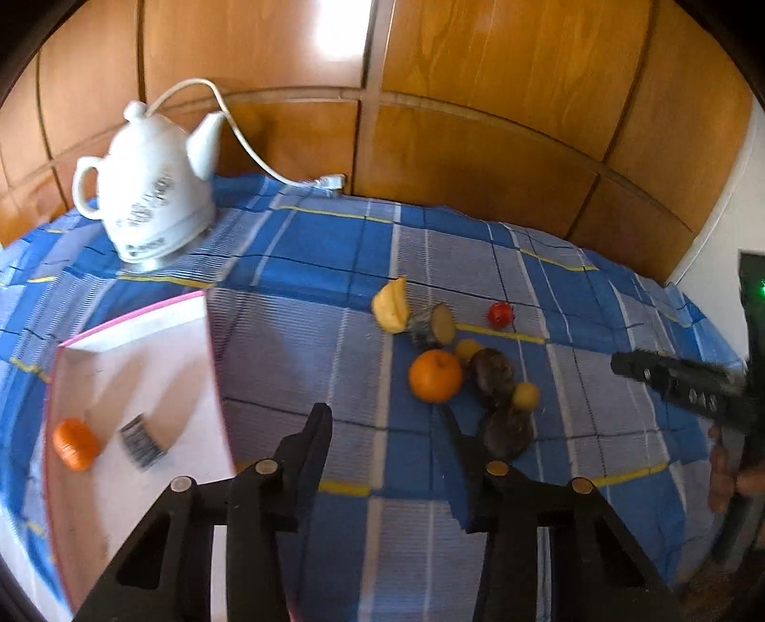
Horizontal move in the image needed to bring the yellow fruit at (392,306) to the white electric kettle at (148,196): left.
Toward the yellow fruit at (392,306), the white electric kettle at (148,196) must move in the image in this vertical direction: down.
